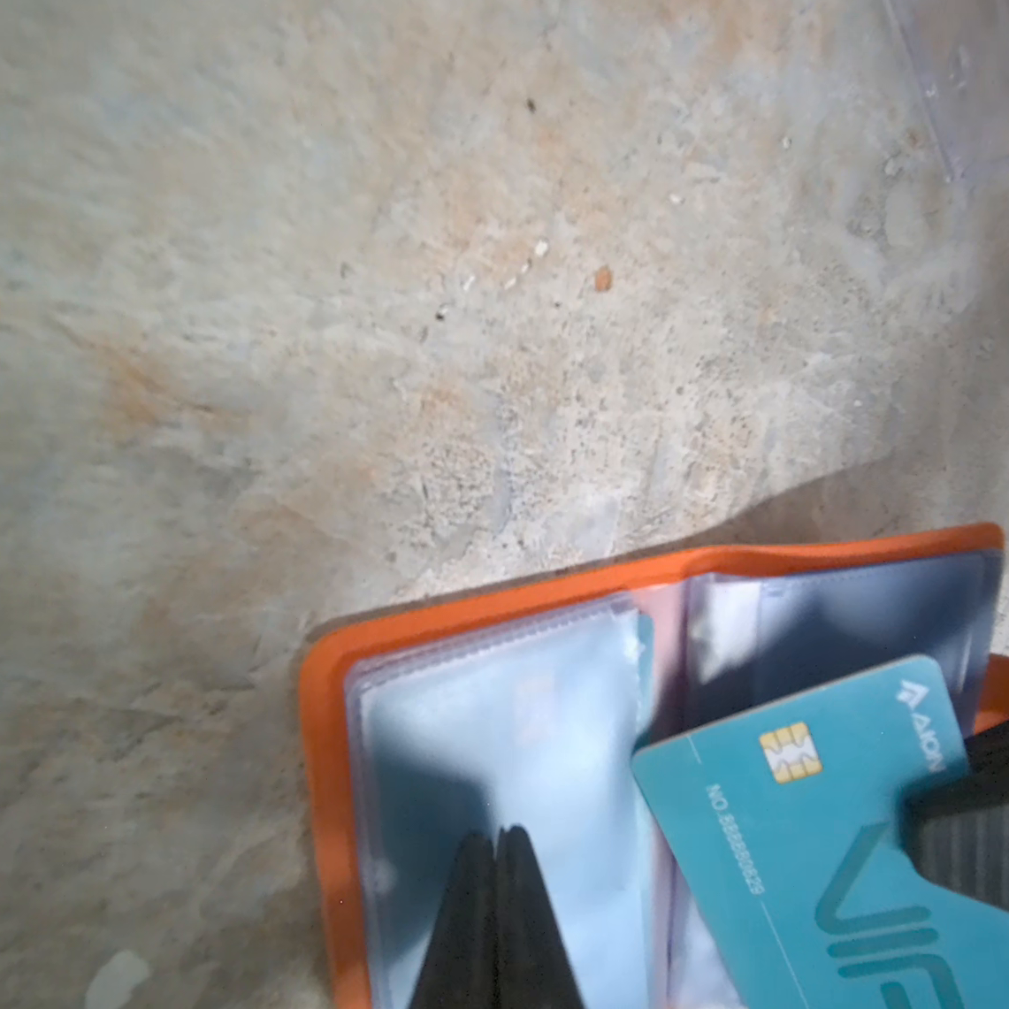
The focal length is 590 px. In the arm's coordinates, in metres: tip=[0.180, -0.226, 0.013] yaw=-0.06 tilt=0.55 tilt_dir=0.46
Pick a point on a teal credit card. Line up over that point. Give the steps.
Teal credit card: at (773, 791)
Going straight down, the gripper lands at: (460, 825)
Gap right in the image ≈ 0.053 m
Gap up in the image ≈ 0.002 m
Image right, in the arm's axes = (cos(yaw), sin(yaw)) = (cos(-0.06), sin(-0.06)) = (0.998, -0.060)
Image up, in the arm's axes = (-sin(yaw), cos(yaw)) = (0.060, 0.998)
Move = gap right × image right + gap up × image up = 0.053 × (0.998, -0.060) + 0.002 × (0.060, 0.998) = (0.053, -0.001) m
Goal = tip + move = (0.180, -0.226) + (0.053, -0.001) = (0.233, -0.227) m
Distance to move = √(0.053² + (-0.001)²) = 0.053 m
Lined up before moving (within 0.02 m)? 0.053 ≥ 0.02, so no
